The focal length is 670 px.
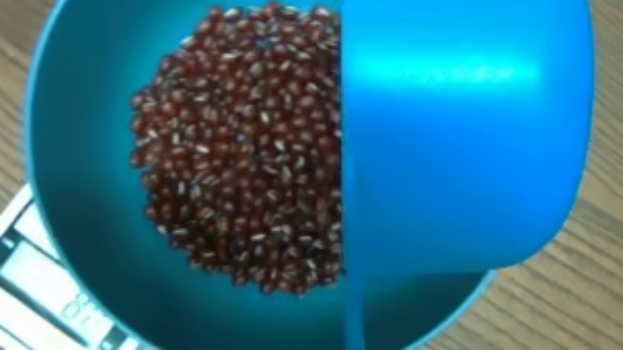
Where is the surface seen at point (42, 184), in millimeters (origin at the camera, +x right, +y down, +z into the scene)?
(-84, 3, 218)

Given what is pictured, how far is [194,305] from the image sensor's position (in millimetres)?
254

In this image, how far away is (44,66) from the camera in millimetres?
220

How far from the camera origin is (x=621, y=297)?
12.95 inches

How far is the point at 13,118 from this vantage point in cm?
31.7

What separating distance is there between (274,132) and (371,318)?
83mm

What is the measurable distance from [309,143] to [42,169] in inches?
3.96

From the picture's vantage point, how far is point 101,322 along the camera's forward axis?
11.64 inches

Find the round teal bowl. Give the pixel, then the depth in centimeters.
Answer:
[85, 87], 24.5 centimeters

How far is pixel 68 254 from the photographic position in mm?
216

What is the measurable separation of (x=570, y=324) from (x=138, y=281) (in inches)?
8.43

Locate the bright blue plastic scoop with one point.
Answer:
(465, 68)

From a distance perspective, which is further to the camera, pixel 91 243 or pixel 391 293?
pixel 391 293

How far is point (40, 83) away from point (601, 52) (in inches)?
10.52

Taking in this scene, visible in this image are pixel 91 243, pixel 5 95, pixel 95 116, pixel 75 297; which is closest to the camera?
pixel 91 243

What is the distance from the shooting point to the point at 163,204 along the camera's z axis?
0.27m

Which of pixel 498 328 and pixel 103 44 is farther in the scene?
pixel 498 328

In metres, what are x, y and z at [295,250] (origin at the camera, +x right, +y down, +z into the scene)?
(-0.006, 0.031, 0.272)

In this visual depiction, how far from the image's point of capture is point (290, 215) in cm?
27.2
